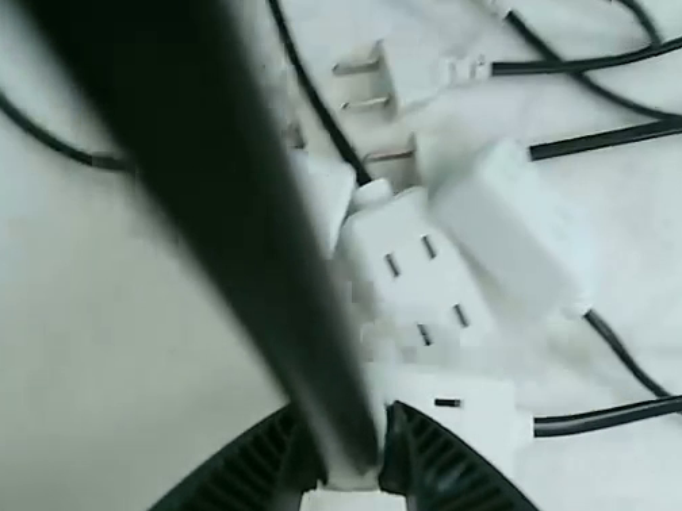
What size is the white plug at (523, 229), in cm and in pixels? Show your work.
Real size ≈ 5.5 cm
Edges: (463, 169), (592, 300)
Size in pixels = √((592 - 463)² + (300 - 169)²) = 184 px
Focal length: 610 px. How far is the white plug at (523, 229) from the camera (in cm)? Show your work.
Distance = focal length · real size / size in pixels = 610 · 5.5 / 184 = 18.2 cm
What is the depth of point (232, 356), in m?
0.185
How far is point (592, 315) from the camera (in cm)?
19.9
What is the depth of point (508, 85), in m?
0.208
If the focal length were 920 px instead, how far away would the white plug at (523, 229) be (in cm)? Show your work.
Distance = focal length · real size / size in pixels = 920 · 5.5 / 184 = 27.5 cm
